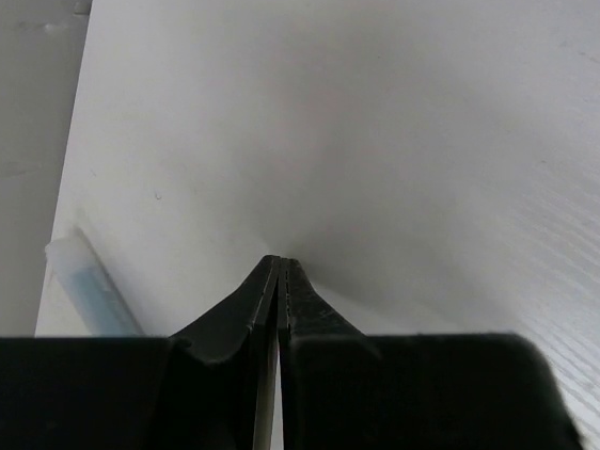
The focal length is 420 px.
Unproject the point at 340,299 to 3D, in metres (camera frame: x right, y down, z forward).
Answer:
(0.014, 0.026, 0.148)

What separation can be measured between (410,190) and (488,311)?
4.2 centimetres

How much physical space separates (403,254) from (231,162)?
0.071 metres

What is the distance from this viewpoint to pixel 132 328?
0.704ft

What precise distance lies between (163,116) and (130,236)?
6.5 centimetres

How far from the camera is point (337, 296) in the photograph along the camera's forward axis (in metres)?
0.149

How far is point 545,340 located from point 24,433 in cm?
12.5

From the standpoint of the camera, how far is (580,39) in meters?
0.095

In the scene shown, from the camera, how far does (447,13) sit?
107 mm

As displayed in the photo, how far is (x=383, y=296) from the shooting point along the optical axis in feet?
0.456

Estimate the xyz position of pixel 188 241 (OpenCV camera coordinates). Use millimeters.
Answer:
(-48, 7, 181)

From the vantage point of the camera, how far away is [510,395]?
3.2 cm

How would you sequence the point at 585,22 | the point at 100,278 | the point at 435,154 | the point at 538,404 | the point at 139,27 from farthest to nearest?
1. the point at 100,278
2. the point at 139,27
3. the point at 435,154
4. the point at 585,22
5. the point at 538,404

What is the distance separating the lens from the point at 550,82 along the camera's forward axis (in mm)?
100

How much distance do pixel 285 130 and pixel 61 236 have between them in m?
0.165

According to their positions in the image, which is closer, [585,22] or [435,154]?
[585,22]

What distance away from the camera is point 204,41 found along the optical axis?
0.484ft

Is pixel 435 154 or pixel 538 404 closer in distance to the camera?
pixel 538 404

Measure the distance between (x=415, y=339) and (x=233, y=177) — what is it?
13.1 centimetres

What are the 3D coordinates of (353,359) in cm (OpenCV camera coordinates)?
(0.4, 1.1, 3.3)

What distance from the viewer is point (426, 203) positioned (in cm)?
12.3

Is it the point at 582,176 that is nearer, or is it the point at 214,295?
the point at 582,176

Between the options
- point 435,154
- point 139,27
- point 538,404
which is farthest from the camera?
point 139,27
